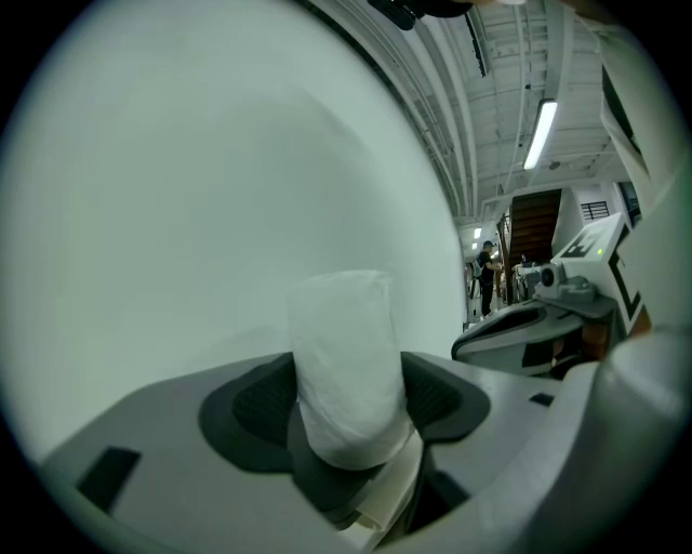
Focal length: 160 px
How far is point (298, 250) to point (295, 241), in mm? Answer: 9 mm.
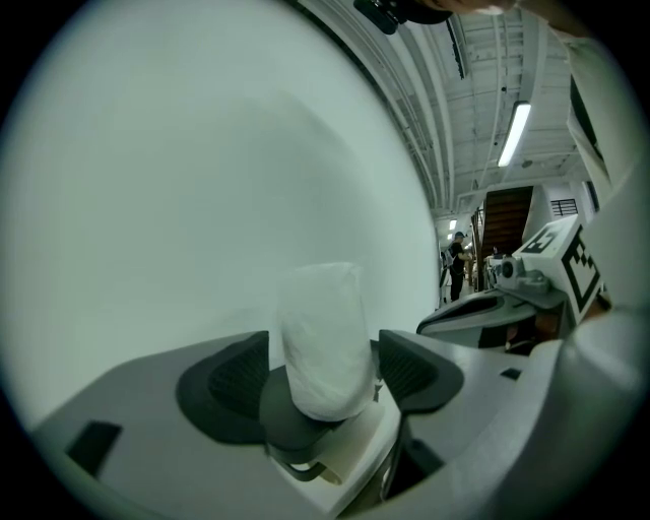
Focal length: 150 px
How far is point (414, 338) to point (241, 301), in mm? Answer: 139 mm.
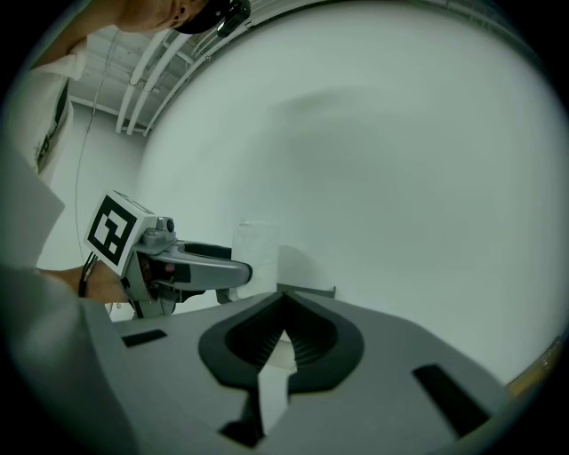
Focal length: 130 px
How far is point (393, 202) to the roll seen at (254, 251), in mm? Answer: 215 mm.
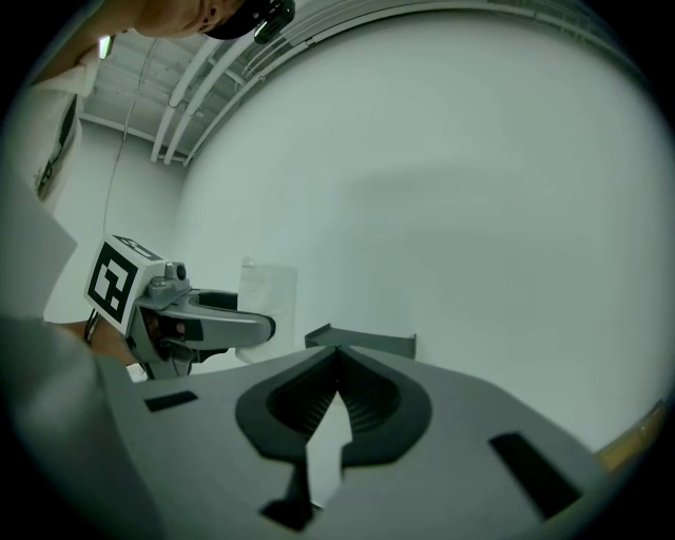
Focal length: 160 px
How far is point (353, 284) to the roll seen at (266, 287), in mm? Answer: 196 mm.
